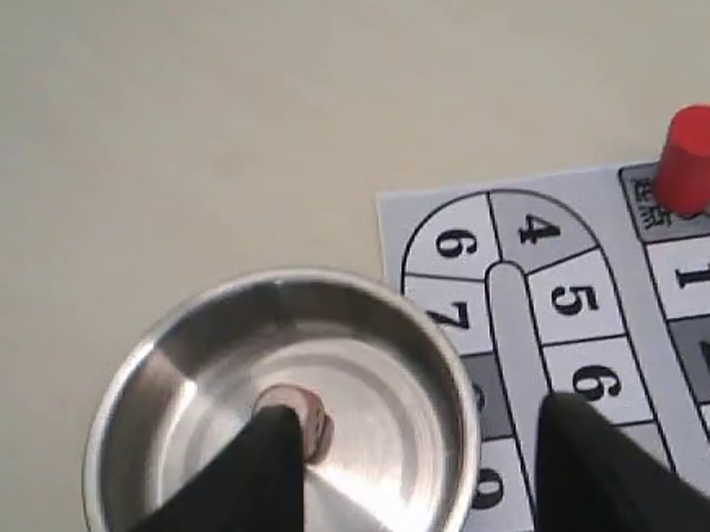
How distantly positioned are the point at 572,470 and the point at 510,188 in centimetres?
38.3

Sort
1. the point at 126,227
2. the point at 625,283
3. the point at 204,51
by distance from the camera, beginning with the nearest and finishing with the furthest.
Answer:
the point at 625,283 → the point at 126,227 → the point at 204,51

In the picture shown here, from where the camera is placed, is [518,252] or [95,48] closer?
[518,252]

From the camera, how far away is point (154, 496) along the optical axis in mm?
399

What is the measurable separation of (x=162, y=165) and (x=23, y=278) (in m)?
0.105

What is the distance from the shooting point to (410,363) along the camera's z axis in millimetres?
412

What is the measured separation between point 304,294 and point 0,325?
0.182m

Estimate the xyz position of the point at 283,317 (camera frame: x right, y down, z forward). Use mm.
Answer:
(-38, 27, 430)

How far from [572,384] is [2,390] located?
0.302m

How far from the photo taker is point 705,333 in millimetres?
407

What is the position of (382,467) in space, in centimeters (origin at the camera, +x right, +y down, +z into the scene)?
(1.4, 9.9, 39.5)

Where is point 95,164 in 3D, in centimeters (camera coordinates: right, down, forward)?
(-16.4, -6.4, 51.8)

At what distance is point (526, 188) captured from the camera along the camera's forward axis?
46.6 centimetres

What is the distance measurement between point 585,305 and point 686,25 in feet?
0.710

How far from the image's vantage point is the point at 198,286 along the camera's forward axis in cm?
46.2

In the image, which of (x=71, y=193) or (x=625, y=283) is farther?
(x=71, y=193)

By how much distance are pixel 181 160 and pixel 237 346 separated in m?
0.142

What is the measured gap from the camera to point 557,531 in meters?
0.106

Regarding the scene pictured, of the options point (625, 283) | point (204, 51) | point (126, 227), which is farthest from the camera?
point (204, 51)

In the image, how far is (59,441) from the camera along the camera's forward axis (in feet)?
1.396

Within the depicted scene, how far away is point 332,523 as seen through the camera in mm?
386

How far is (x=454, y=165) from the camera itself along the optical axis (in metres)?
0.482
